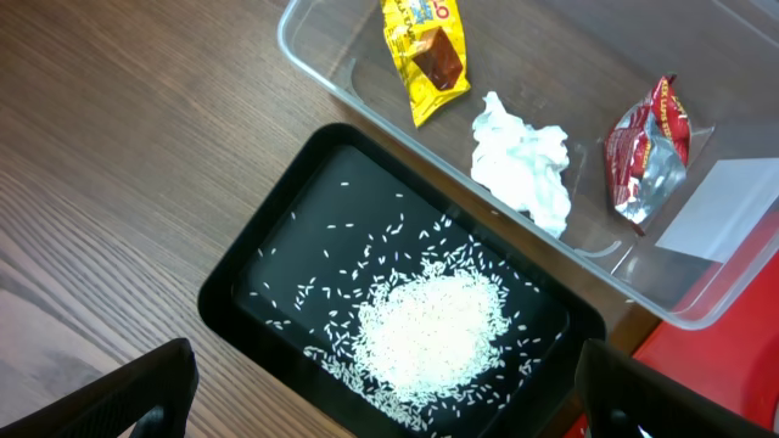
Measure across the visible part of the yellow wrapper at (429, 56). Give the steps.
Real size ~ 5.3 cm
Edge pixels: (395, 64), (466, 48)
Size in the image = sqrt((466 - 395)**2 + (64 - 48)**2) = 73 px
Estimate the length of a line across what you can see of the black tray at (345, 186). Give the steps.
Real size ~ 20.1 cm
Edge pixels: (329, 413), (473, 220)
Size in the image = sqrt((473 - 329)**2 + (413 - 220)**2) = 241 px
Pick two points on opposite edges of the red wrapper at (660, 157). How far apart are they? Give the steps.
Real size ~ 6.1 cm
Edge pixels: (616, 124), (684, 175)
Size in the image = sqrt((684 - 616)**2 + (175 - 124)**2) = 85 px
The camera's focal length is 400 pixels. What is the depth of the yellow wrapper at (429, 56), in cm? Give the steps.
Depth = focal length * real size / size in the image = 400 * 5.3 / 73 = 29.0 cm
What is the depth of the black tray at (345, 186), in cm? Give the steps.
Depth = focal length * real size / size in the image = 400 * 20.1 / 241 = 33.4 cm
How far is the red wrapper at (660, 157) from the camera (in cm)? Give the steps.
Depth = focal length * real size / size in the image = 400 * 6.1 / 85 = 28.7 cm
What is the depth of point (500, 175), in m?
0.297
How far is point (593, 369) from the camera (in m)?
0.089
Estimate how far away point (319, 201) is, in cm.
33.1
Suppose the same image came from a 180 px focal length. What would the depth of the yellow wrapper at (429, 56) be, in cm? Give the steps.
Depth = focal length * real size / size in the image = 180 * 5.3 / 73 = 13.1 cm
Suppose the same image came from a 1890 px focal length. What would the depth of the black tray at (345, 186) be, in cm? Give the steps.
Depth = focal length * real size / size in the image = 1890 * 20.1 / 241 = 157.6 cm
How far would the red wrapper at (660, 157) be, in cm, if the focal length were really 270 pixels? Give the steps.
Depth = focal length * real size / size in the image = 270 * 6.1 / 85 = 19.4 cm
